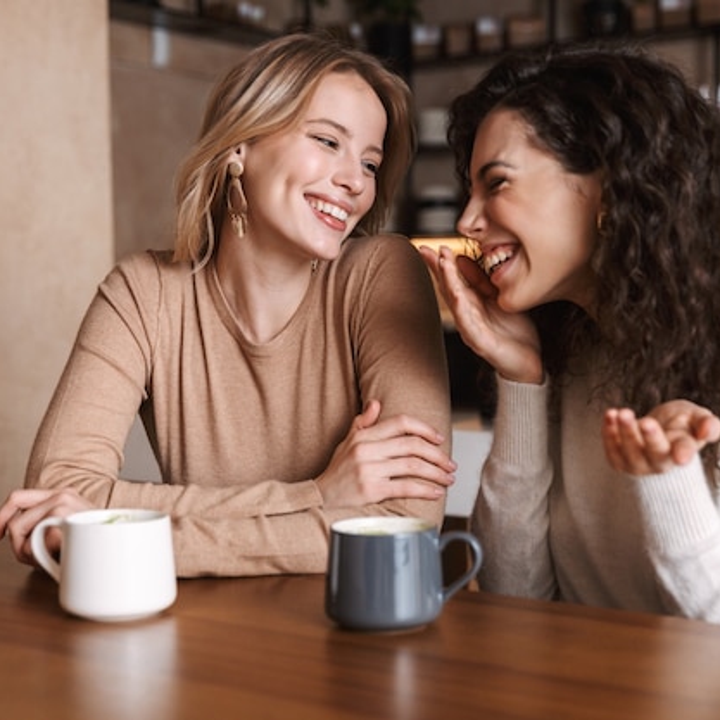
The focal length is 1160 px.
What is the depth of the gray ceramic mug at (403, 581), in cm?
88.0
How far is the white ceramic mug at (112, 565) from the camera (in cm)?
93.1
